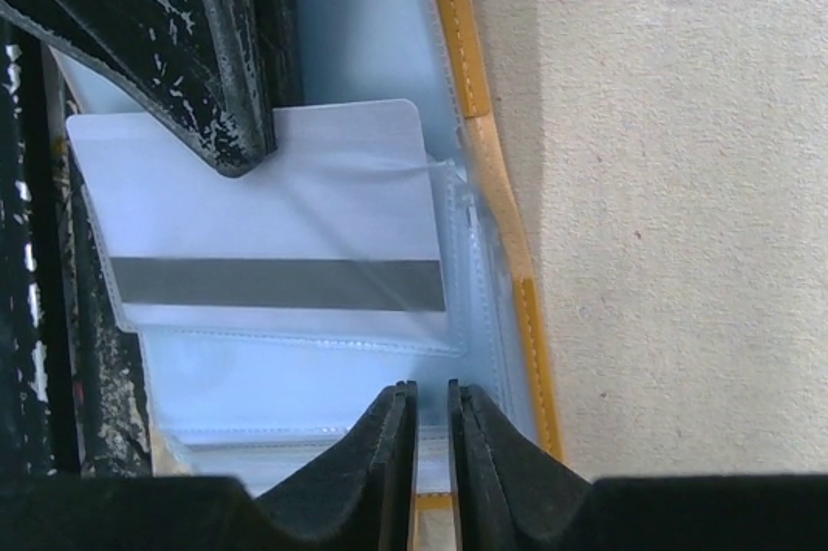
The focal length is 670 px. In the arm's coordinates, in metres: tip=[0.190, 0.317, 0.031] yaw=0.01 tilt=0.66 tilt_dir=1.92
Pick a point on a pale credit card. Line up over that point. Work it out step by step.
Pale credit card: at (271, 211)
Going straight down, the gripper lands at: (438, 365)
Error right in the picture ≈ -0.034 m
Error up in the picture ≈ 0.035 m
Picture right, in the arm's axes = (cos(yaw), sin(yaw)) = (cos(0.01), sin(0.01)) = (1.000, 0.010)
Picture up, in the arm's axes = (-sin(yaw), cos(yaw)) = (-0.010, 1.000)
Move = error right · picture right + error up · picture up = -0.034 · (1.000, 0.010) + 0.035 · (-0.010, 1.000) = (-0.034, 0.035) m
Target = tip + move = (0.190, 0.317) + (-0.034, 0.035) = (0.156, 0.352) m
Length of the move = √((-0.034)² + 0.035²) = 0.049 m
Lined up before the move (within 0.02 m)? 0.049 ≥ 0.02, so no
